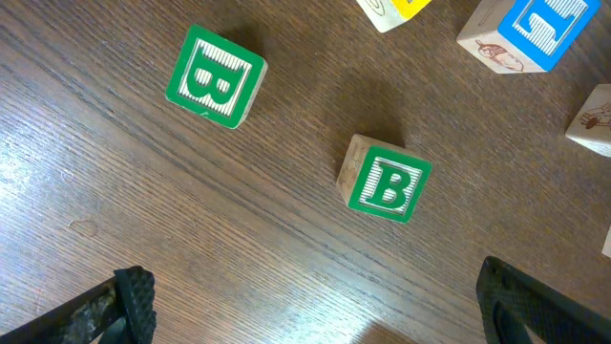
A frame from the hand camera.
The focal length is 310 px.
If the block at pixel column 220, row 71 tows the wooden cube at pixel column 389, row 13 behind it, which way is the pair heading in the image, left or right? Answer: left
From the camera's viewpoint, on which side of the block at pixel column 220, row 71 is the wooden cube at pixel column 389, row 13 located: right or left? Answer: right
